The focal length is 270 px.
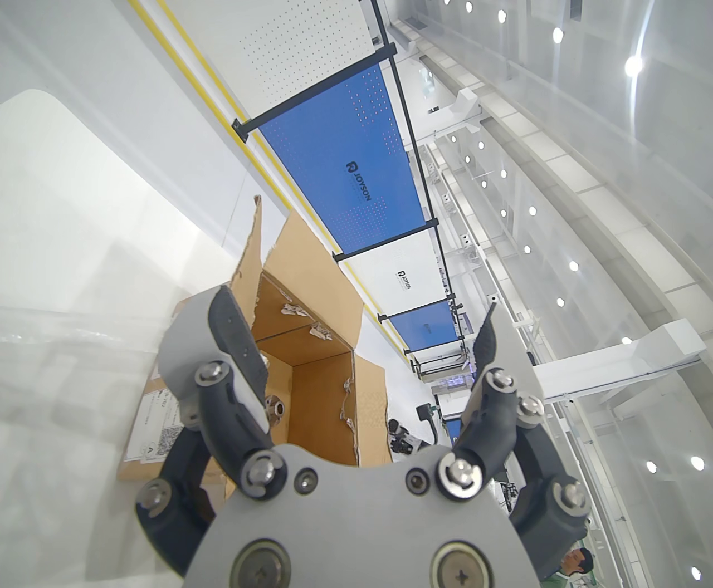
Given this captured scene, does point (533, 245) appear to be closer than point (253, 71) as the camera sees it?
No

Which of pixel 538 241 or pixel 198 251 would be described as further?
pixel 538 241

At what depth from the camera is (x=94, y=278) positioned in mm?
304

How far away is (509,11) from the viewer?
442.9 cm

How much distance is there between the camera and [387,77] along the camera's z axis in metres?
1.816

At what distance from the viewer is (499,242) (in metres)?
6.504

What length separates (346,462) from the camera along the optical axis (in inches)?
18.24

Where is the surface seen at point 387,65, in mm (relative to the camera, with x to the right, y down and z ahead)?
(181, -1718, 1927)

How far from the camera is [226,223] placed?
150.9 cm

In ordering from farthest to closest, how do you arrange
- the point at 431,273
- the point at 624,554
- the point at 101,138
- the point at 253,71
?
the point at 624,554 → the point at 431,273 → the point at 253,71 → the point at 101,138

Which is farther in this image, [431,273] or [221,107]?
[431,273]

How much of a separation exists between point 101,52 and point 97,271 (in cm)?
146.1

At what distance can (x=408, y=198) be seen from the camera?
2445 mm

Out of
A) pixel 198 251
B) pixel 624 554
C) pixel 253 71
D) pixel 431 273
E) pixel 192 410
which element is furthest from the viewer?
pixel 624 554

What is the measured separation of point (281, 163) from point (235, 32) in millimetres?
845

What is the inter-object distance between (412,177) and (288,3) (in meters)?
1.409

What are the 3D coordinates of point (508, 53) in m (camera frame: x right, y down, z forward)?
(2.890, -4.800, 4.951)

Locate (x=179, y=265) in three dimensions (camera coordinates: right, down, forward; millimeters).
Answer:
(-298, -47, 423)

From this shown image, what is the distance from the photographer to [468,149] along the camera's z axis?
22.217 ft

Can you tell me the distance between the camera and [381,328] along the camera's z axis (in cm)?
405.8

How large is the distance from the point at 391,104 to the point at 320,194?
0.900 meters

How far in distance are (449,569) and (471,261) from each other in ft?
22.437

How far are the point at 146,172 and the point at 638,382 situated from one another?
24.413 feet
